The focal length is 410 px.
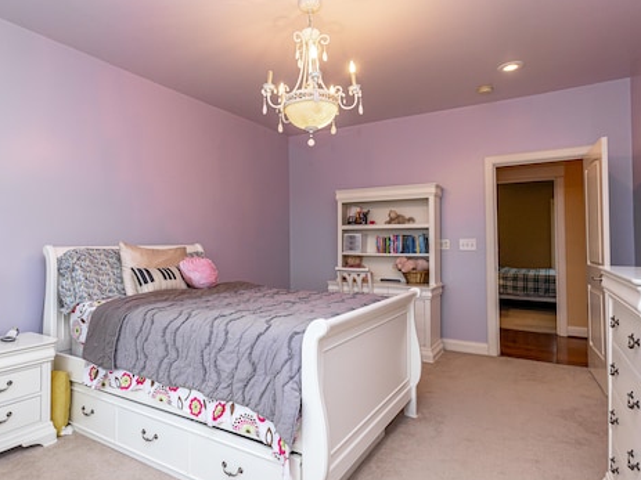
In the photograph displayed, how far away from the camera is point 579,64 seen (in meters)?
3.46

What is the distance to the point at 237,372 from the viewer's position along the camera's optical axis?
1748mm

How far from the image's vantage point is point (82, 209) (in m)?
2.92

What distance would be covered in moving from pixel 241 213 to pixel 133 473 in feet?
9.62

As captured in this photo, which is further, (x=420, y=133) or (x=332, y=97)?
(x=420, y=133)

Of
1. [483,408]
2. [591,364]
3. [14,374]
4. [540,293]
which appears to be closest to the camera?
[14,374]

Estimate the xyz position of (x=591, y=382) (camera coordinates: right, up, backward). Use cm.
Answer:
(220, -116, -357)

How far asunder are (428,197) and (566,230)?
7.15 feet

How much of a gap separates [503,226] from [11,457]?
7944 millimetres

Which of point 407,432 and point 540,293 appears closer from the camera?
point 407,432

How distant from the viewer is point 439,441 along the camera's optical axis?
8.05ft

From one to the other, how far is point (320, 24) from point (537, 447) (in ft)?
9.35

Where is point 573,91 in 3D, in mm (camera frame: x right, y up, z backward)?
(2342, 1387, -4014)

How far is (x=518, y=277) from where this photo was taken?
23.2 ft

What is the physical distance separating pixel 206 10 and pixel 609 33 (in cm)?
274

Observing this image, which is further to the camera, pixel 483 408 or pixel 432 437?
pixel 483 408

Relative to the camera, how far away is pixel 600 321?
11.1ft

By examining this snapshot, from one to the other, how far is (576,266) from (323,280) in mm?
3118

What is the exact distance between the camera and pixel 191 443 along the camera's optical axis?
1929 mm

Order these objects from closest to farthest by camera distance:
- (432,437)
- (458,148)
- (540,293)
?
1. (432,437)
2. (458,148)
3. (540,293)

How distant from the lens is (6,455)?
2.12m

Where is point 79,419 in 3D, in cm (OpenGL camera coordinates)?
(-149, -110, -241)

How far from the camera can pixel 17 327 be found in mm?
2521
